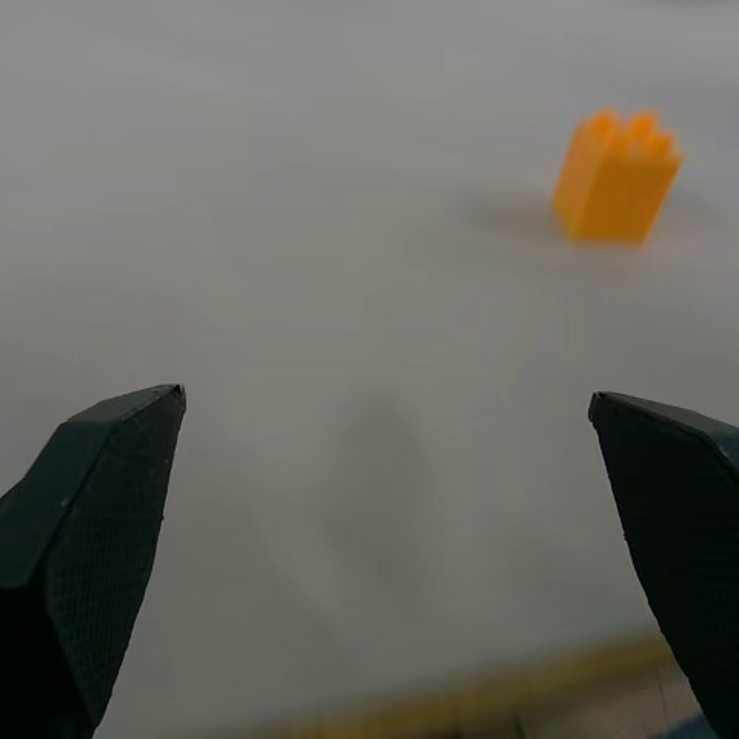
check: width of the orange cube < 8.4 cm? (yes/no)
Yes.
